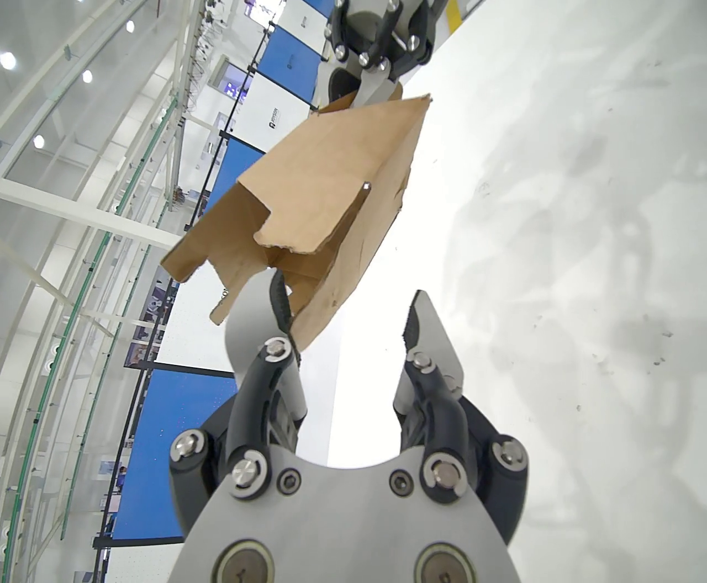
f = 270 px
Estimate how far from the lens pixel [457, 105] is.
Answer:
Approx. 16.9 in
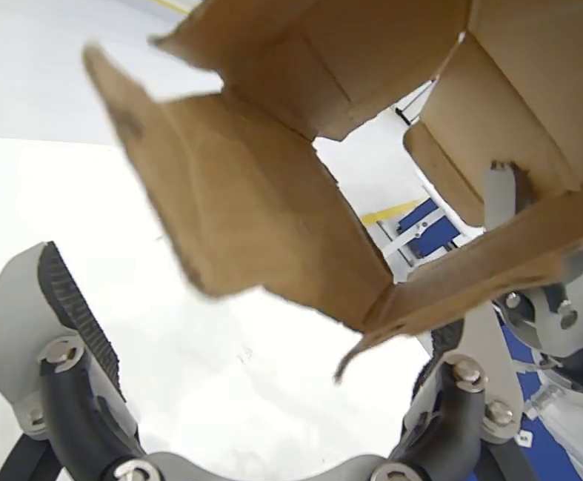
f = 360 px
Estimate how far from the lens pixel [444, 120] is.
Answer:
Approx. 7.5 in
